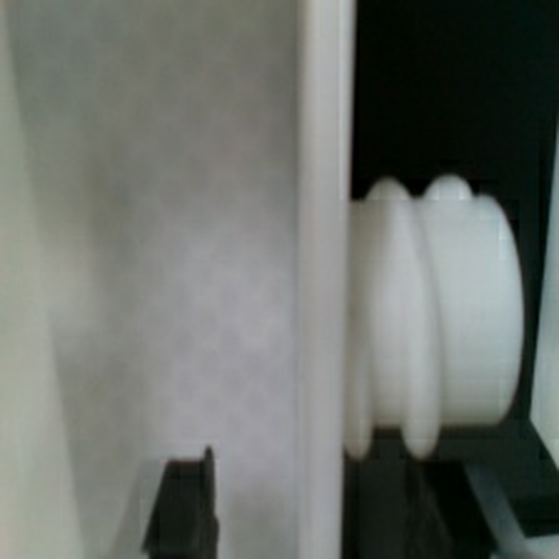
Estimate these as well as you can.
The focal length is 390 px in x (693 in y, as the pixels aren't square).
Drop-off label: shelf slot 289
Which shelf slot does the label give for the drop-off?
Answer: Slot 289
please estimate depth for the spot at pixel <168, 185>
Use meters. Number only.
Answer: 0.088
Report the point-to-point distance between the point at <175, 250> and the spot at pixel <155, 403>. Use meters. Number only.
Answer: 0.024
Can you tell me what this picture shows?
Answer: A blurry close-up shows a pale, faintly patterned surface on the left, a light vertical edge down the middle, and a rounded white ridged object against a dark background on the right, with dark gripper-like parts at the bottom.
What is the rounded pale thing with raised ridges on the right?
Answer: A white, ridged, roughly cylindrical object, possibly stacked dishes
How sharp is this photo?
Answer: It is quite blurry, with soft edges and little fine detail.
